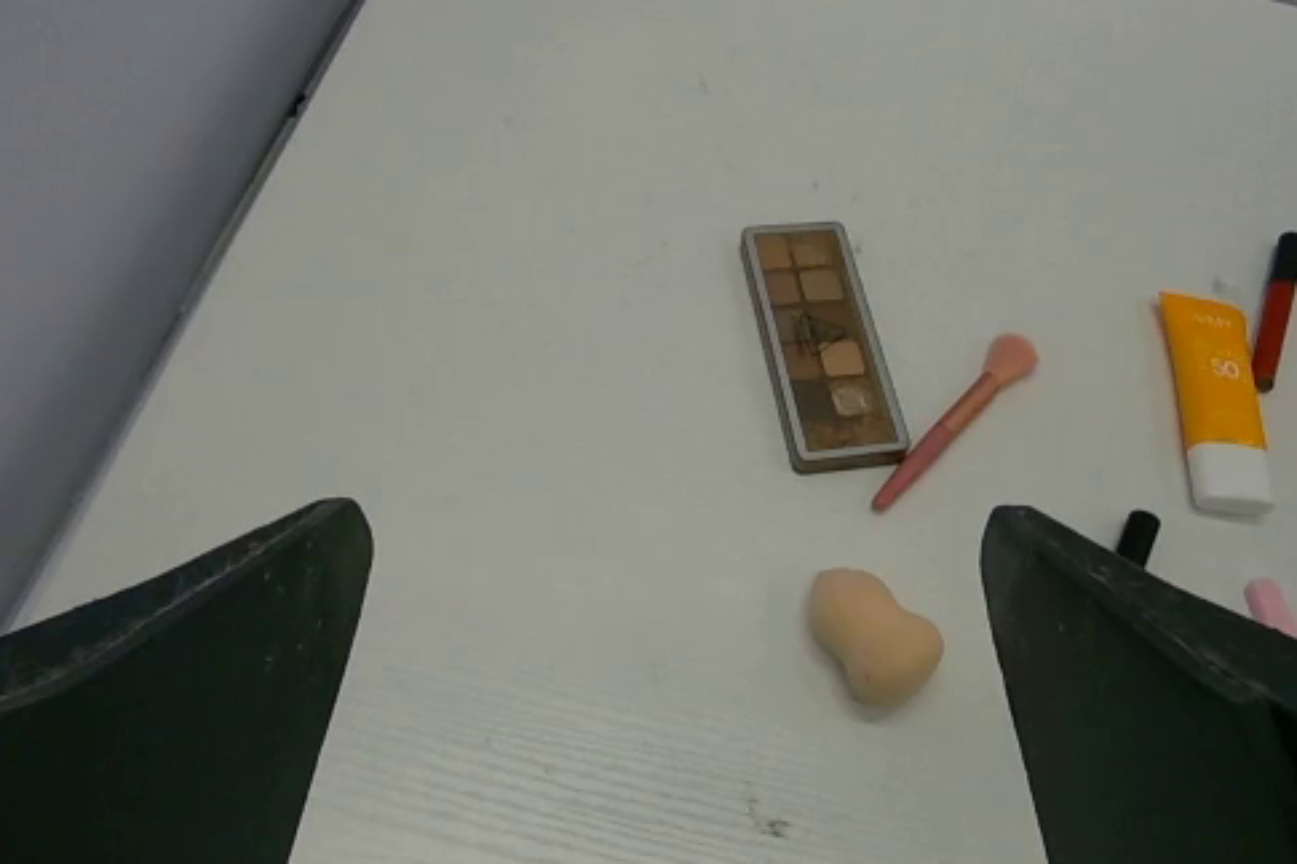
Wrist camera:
Input: If the wrist rolled 180 degrees so the camera is upside down, would the beige sponge show up to the right or left of the orange tube?
Output: right
Input: Looking at this photo's reflection in a mirror, which side of the picture is the orange tube on, left or right?
Output: left
Input: When handing tools across in bottom-to-top image order, which of the orange tube or the beige sponge passes over first?
Output: the beige sponge
Input: To get rid of the beige sponge with a single half-width crop, which side should I cut away, right or left?
Output: right
